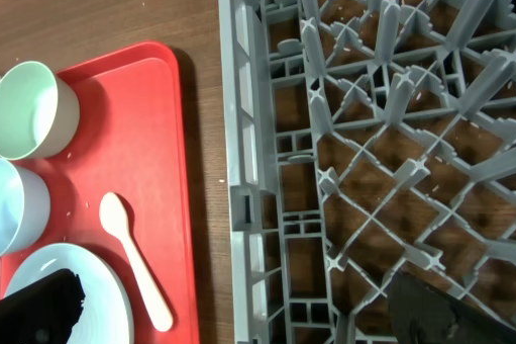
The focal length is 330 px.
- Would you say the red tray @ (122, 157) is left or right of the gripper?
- Left
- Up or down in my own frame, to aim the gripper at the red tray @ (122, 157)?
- Down
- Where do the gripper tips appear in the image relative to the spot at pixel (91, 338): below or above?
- Above
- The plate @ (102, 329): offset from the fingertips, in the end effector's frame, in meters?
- Left 0.137 meters, down 0.224 meters, forward 0.165 meters
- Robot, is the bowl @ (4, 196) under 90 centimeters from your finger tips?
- Yes
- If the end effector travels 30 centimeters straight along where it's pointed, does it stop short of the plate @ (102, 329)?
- No
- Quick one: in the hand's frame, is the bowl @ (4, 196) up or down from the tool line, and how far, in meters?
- Down 0.140 meters
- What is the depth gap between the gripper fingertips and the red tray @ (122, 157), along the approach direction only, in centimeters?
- Approx. 27.0 centimeters
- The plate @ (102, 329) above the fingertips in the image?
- No
